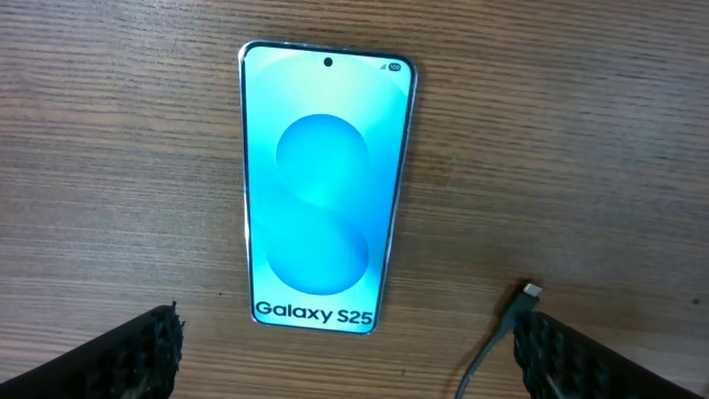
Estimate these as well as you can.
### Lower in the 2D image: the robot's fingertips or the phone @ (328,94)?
In the 2D image, the robot's fingertips appear lower than the phone @ (328,94).

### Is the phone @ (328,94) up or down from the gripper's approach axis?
You'd move up.

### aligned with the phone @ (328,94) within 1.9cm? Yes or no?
no

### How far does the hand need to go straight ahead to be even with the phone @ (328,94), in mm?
The phone @ (328,94) is 78mm ahead.

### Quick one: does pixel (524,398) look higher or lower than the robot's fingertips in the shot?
In the shot, pixel (524,398) appears lower than the robot's fingertips.

